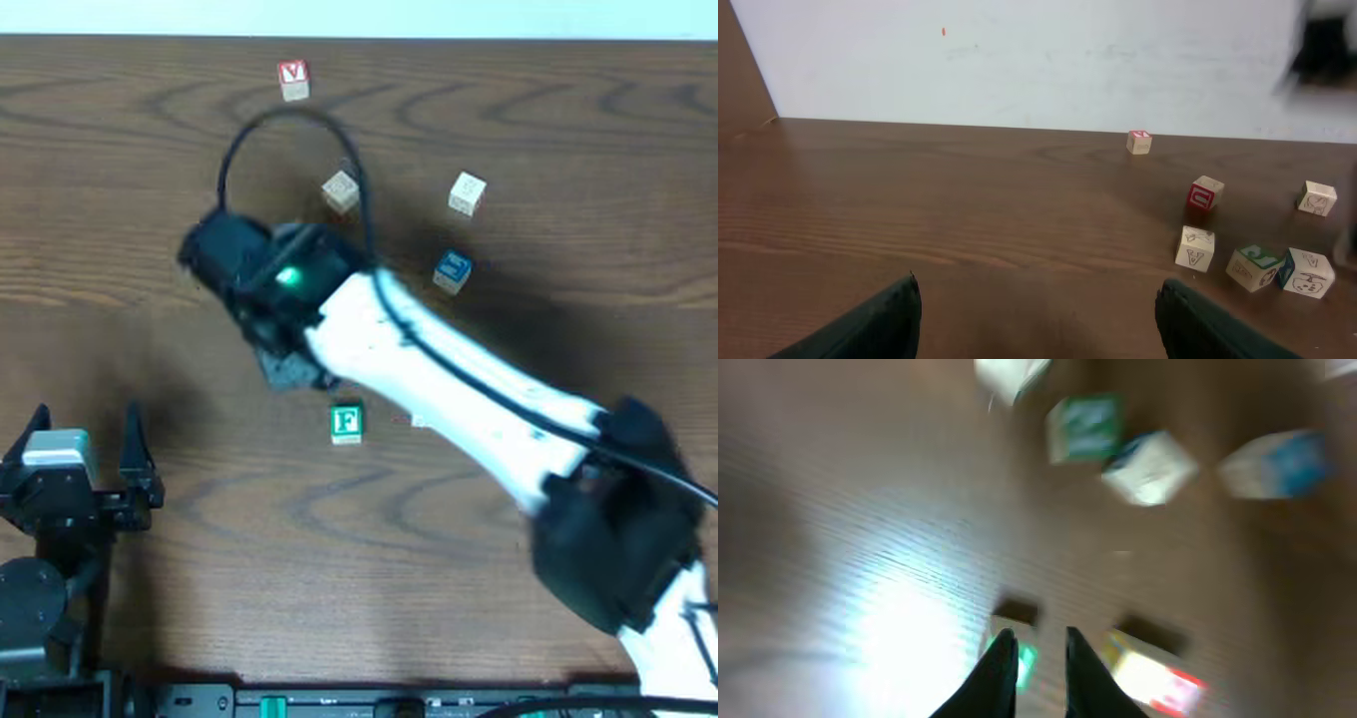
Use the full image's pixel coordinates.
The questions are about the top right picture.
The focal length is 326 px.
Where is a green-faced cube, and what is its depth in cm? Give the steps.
Location: (1254, 268)
Edges: (1232, 255), (1272, 280)
Apparent size = sqrt((1272 - 1232)^2 + (280 - 255)^2) = 47 px
Physical size: about 4.3 cm
Depth = focal length * physical size / apparent size = 326 * 4.3 / 47 = 29.8 cm
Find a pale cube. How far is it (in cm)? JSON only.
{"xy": [1195, 248], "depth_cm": 30.8}
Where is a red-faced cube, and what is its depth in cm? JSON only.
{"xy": [1206, 192], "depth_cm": 39.3}
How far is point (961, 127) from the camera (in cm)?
61.2
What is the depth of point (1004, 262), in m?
0.326
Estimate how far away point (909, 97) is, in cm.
59.5
